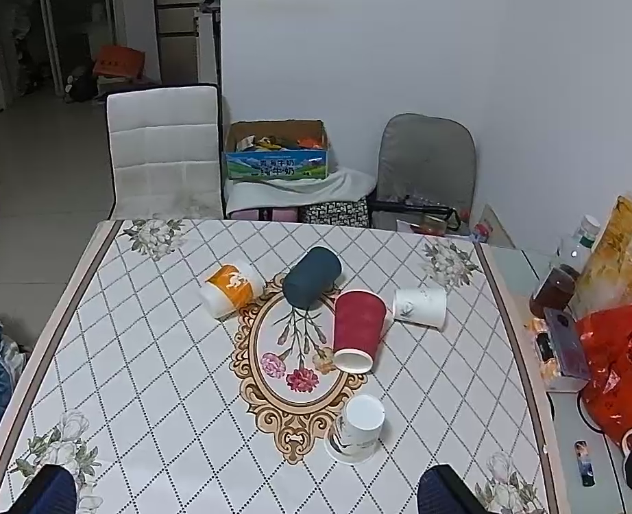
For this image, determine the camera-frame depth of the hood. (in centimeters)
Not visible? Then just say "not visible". not visible
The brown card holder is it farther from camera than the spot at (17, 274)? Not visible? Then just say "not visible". not visible
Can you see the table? yes
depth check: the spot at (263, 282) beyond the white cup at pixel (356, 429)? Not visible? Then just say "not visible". yes
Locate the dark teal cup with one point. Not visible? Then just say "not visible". (312, 276)
